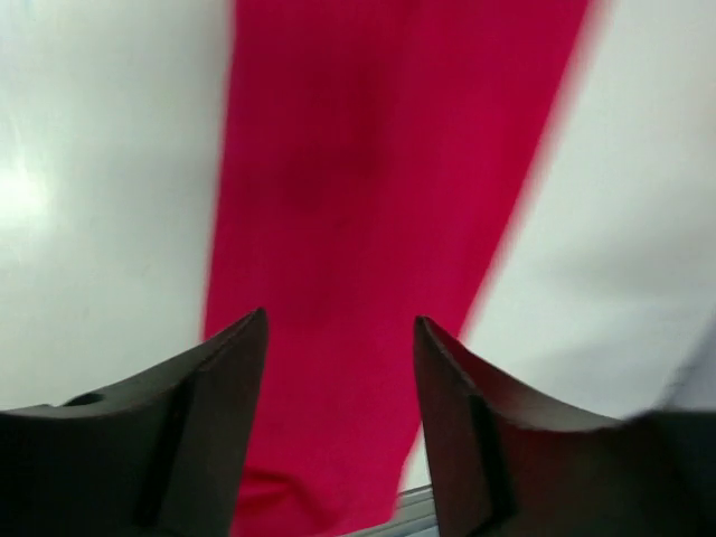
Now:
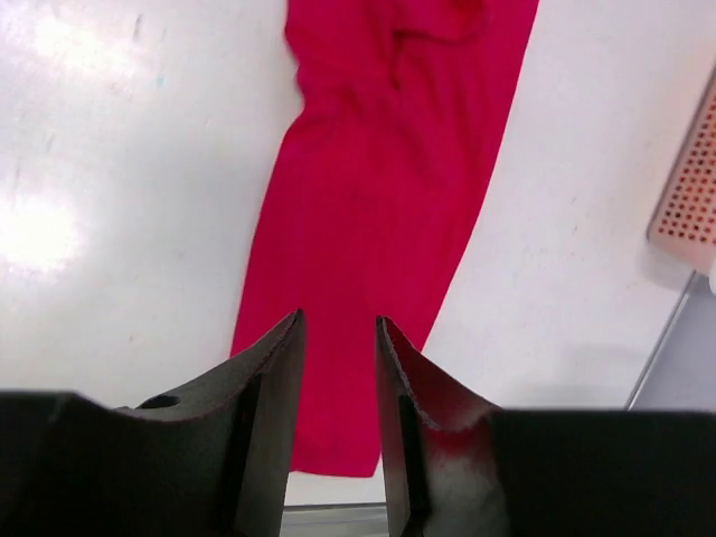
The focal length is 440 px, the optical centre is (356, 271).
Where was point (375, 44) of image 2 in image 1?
out of view
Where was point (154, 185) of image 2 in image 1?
[77, 176]
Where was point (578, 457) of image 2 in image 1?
on the gripper
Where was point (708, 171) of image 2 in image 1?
out of view
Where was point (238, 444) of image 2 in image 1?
on the gripper
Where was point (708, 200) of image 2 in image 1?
out of view
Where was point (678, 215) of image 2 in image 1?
out of view
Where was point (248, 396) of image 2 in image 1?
on the gripper
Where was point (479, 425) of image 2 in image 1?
on the gripper
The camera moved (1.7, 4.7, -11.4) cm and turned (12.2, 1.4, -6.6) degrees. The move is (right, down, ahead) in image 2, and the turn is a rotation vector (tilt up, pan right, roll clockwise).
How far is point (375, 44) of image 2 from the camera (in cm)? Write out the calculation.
In image 1: out of view, so can't triangulate
Depth by eye: about 32.8 cm
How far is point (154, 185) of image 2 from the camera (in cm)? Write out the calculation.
In image 1: (77, 176)
Lens distortion: small
Corrected for the turn = (77, 176) rotated by (-12.2, -1.4, 6.6) degrees = (78, 239)
Disparity in x = 78 - 154 = -76 px
Pixels from centre = 78 - 356 = -278 px
Depth = (focal length * move right - pixels from centre * move ahead) / disparity = (440 * 1.7 - (-278) * (-11.4)) / (-76) = (748 - 3169.2) / (-76) = -2421.2 / (-76) = 31.9 cm
